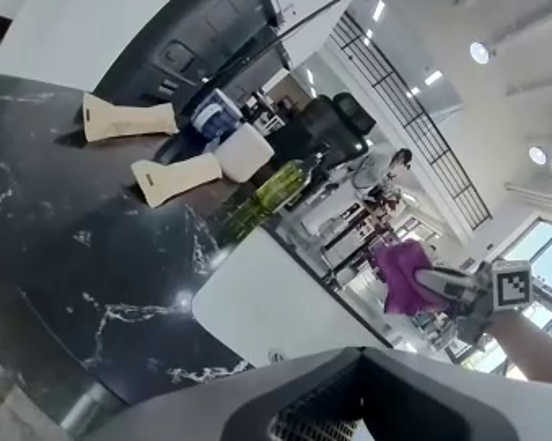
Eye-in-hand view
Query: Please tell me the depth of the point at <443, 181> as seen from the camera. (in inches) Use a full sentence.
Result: Relative to the camera, the point at <443, 181> sits at a depth of 196.9 in.
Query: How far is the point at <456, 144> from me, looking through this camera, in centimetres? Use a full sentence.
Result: Relative to the camera, the point at <456, 144> sits at a depth of 456.8 cm.
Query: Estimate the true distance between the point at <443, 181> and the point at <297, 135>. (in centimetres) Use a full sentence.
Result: The distance separating the point at <443, 181> and the point at <297, 135> is roughly 519.0 cm.
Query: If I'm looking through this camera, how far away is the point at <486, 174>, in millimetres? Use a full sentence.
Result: The point at <486, 174> sits 4565 mm from the camera.
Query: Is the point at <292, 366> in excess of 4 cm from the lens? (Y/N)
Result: Y
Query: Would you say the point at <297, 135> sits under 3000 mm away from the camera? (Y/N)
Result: Y
